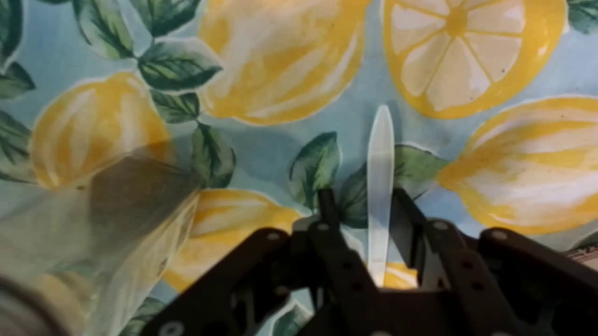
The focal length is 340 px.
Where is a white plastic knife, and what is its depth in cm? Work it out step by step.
Position in the image: (380, 147)
Edge pixels: (367, 196), (390, 196)
Size in the image = 390 - 367 = 23 px
Real size ~ 1.1 cm
Distance = focal length * real size / size in the image = 340 * 1.1 / 23 = 16.3 cm
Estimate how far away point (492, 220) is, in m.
0.167
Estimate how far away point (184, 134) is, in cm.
16.5
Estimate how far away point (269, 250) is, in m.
0.109
